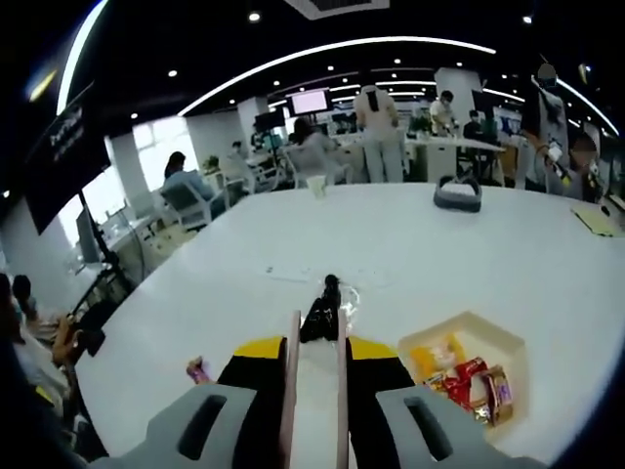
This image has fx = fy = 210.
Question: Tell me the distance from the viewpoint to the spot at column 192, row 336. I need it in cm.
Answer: Somewhere near 32.5 cm.

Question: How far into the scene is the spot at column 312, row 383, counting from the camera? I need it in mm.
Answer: About 231 mm from the camera.

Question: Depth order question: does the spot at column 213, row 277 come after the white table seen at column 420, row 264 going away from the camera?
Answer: Yes.

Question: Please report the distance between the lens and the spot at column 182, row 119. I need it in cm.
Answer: It's roughly 381.0 cm from the lens.

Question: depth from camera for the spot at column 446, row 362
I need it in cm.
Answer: It's roughly 19.2 cm from the lens.

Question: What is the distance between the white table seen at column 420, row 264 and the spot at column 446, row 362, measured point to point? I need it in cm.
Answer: Looks like 22.8 cm.

